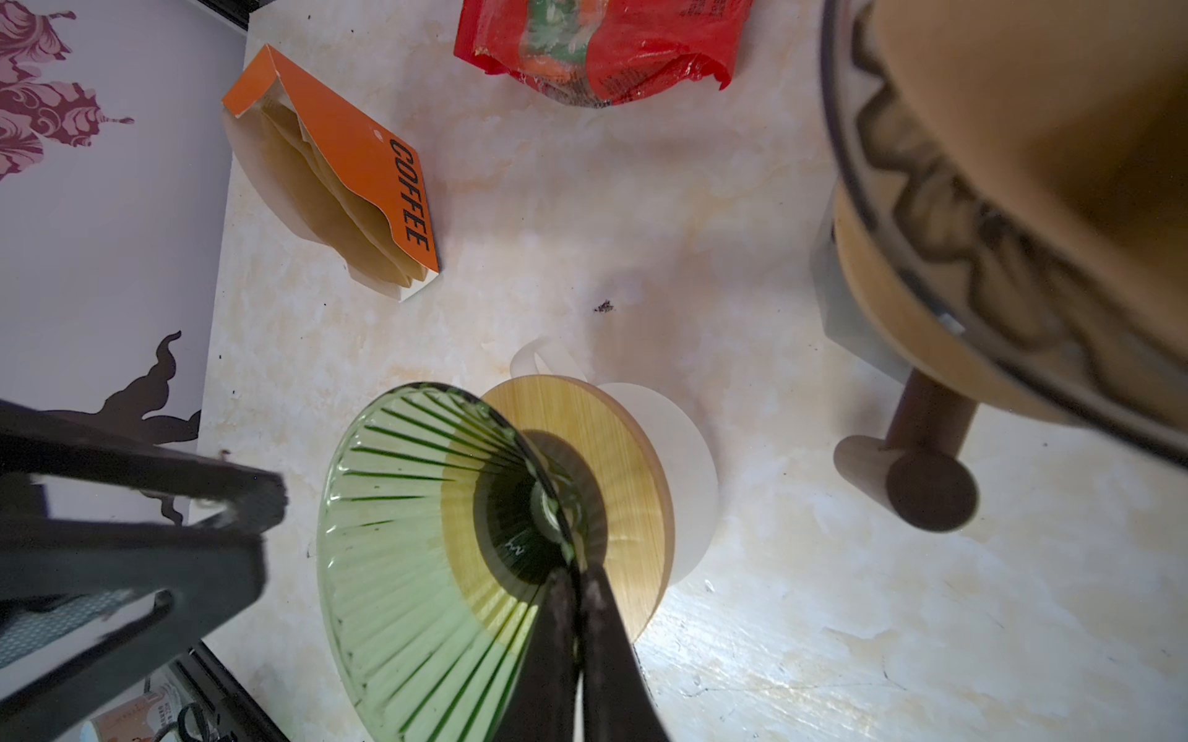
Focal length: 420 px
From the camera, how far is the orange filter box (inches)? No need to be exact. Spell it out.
eleven inches
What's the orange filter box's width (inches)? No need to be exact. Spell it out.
four inches
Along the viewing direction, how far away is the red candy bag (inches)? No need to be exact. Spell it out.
nine inches
